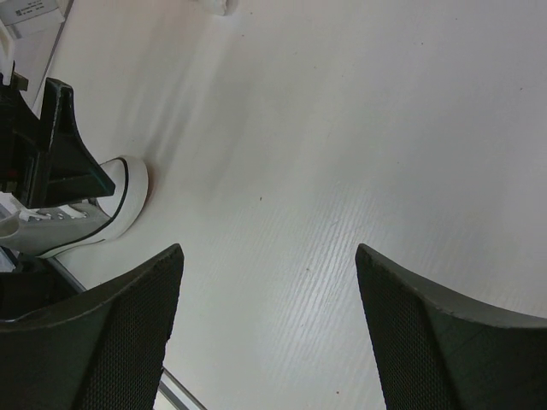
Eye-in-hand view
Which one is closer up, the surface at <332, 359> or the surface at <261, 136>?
the surface at <332, 359>
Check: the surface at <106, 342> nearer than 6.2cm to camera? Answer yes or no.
no
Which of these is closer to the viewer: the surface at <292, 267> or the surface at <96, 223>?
the surface at <292, 267>
